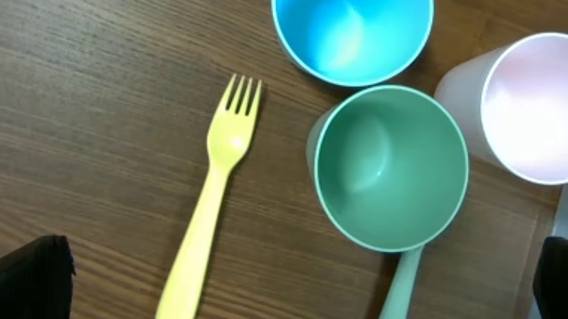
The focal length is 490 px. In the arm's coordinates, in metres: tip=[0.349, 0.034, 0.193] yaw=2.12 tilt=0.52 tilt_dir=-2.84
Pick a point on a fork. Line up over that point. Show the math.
Fork: pixel (234, 118)
Where the gripper would land: (256, 157)
Gap right in the picture ~ -0.013 m
Gap up in the picture ~ 0.024 m
Picture right, in the arm's axes = (cos(yaw), sin(yaw)) = (cos(2.12), sin(2.12)) = (-0.522, 0.853)
Picture up, in the arm's axes = (-sin(yaw), cos(yaw)) = (-0.853, -0.522)
Move = gap right * picture right + gap up * picture up = -0.013 * (-0.522, 0.853) + 0.024 * (-0.853, -0.522) = (-0.014, -0.024) m
Goal = tip + move = (0.349, 0.034) + (-0.014, -0.024) = (0.335, 0.010) m
Distance to move = sqrt((-0.014)**2 + (-0.024)**2) = 0.028 m
Lined up to begin with (within 0.02 m)? 0.028 >= 0.02, so no
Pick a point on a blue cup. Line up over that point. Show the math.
Blue cup: pixel (354, 5)
Where the gripper would land: (256, 157)
Gap right in the picture ~ 0.059 m
Gap up in the picture ~ 0.096 m
Picture right, in the arm's axes = (cos(yaw), sin(yaw)) = (cos(2.12), sin(2.12)) = (-0.522, 0.853)
Picture up, in the arm's axes = (-sin(yaw), cos(yaw)) = (-0.853, -0.522)
Move = gap right * picture right + gap up * picture up = 0.059 * (-0.522, 0.853) + 0.096 * (-0.853, -0.522) = (-0.113, 0.000) m
Goal = tip + move = (0.349, 0.034) + (-0.113, 0.000) = (0.236, 0.034) m
Distance to move = sqrt((-0.113)**2 + 0.000**2) = 0.113 m
Lined up to begin with (within 0.02 m)? 0.113 >= 0.02, so no
